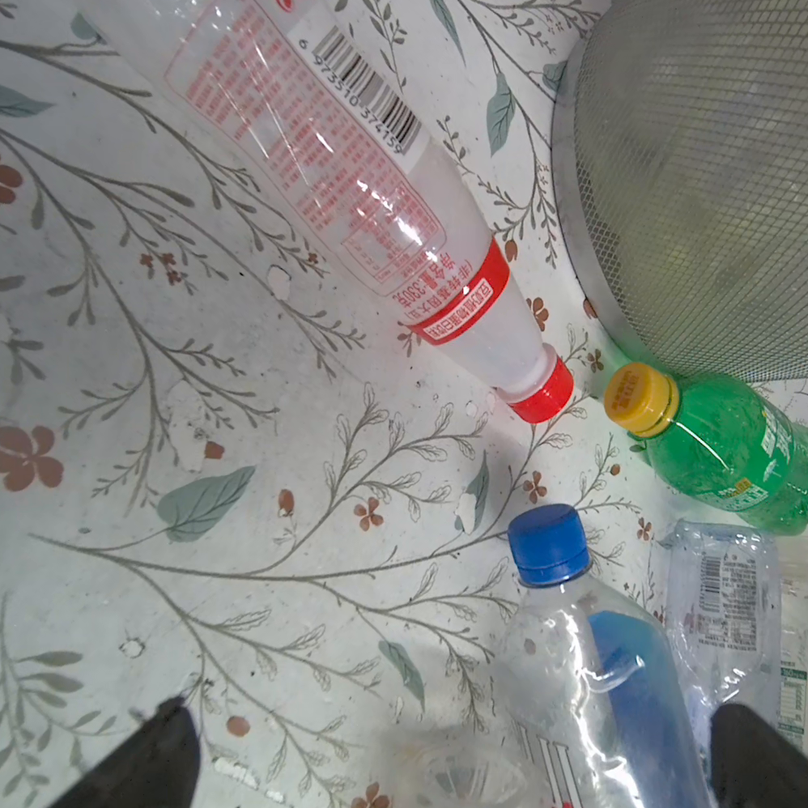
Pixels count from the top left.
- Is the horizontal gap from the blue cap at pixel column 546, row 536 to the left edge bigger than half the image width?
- yes
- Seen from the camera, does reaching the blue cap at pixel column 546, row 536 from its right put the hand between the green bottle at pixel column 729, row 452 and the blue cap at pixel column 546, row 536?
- yes
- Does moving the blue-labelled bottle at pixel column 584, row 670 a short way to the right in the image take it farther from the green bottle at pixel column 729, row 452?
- no
